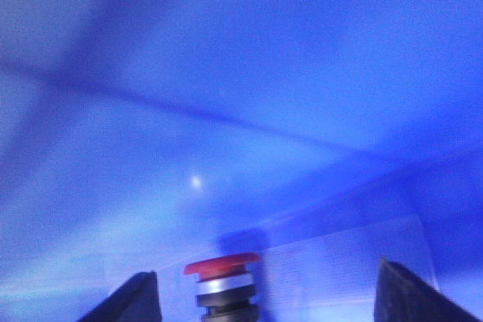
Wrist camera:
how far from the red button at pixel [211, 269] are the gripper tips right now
7.8 cm

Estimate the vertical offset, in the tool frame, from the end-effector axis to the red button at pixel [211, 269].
3.2 cm down

